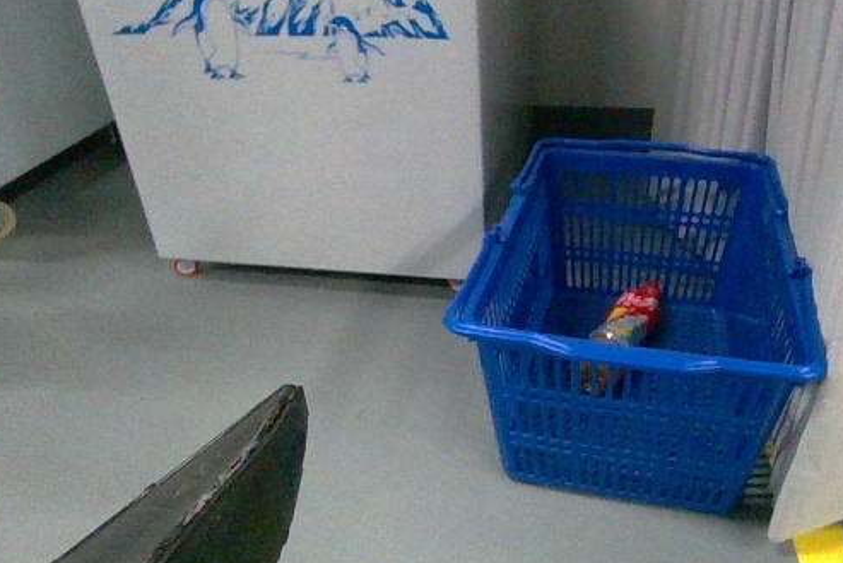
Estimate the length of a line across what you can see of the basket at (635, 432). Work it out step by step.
Actual size ≈ 32.6 cm
Edge pixels: (457, 294), (822, 347)
Size in pixels = √((822 - 457)² + (347 - 294)²) = 369 px
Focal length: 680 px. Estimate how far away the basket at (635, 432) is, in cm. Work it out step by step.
Distance = focal length × actual size / size in pixels = 680 × 32.6 / 369 = 60.1 cm
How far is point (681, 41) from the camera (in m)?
1.157
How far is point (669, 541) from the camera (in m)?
0.687
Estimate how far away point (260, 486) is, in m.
0.084
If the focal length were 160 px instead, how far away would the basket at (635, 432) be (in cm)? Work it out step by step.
Distance = focal length × actual size / size in pixels = 160 × 32.6 / 369 = 14.1 cm
